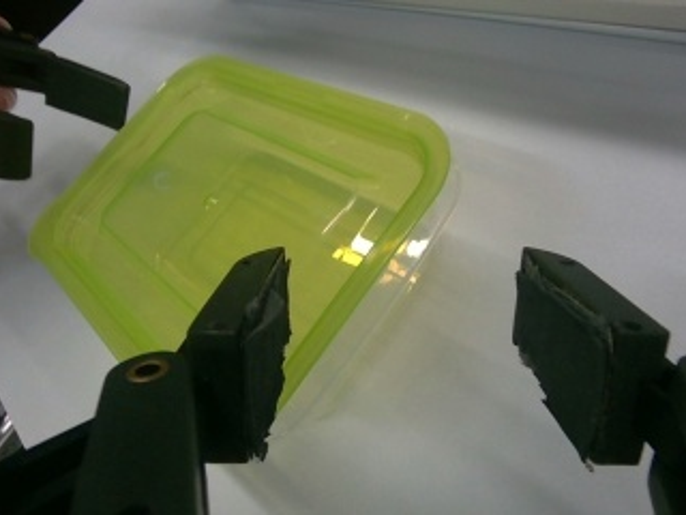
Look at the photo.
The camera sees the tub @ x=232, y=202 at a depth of 21 centimetres.
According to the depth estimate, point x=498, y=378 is 14 centimetres from the camera.
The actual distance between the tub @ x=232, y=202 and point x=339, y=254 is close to 6 centimetres.
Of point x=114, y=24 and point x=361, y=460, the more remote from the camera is point x=114, y=24.
